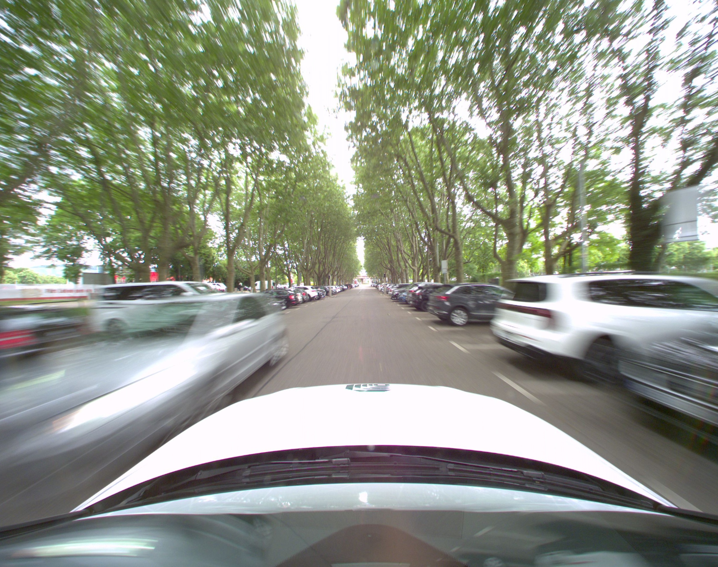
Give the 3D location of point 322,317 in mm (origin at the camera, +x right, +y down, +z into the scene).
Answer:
(-1954, 1667, 12682)

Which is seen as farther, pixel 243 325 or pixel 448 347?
pixel 448 347

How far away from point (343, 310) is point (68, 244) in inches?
2002

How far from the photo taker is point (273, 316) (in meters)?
5.11

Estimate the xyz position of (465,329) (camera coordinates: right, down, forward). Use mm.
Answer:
(3306, 1515, 8727)

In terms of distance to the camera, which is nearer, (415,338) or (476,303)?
(415,338)

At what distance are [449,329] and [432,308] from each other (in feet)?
5.04

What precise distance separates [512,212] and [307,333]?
1170 centimetres

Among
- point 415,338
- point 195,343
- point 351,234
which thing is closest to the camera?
point 195,343

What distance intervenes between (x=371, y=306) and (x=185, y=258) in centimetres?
2225

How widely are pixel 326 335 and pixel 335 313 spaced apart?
6159mm

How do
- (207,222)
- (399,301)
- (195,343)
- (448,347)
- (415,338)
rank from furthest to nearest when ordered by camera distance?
1. (399,301)
2. (207,222)
3. (415,338)
4. (448,347)
5. (195,343)

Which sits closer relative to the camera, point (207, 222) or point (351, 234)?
point (207, 222)

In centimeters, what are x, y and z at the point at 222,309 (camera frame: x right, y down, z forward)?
(-287, 54, 542)

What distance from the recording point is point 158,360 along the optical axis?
114 inches

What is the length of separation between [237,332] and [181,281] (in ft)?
26.4

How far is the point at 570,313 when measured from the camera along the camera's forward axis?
13.3 ft

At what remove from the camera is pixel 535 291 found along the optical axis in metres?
4.38

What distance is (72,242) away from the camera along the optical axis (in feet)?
142

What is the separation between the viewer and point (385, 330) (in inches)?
333

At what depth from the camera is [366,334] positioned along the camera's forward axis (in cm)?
798

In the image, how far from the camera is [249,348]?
3.91 m

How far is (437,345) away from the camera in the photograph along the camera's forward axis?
636cm
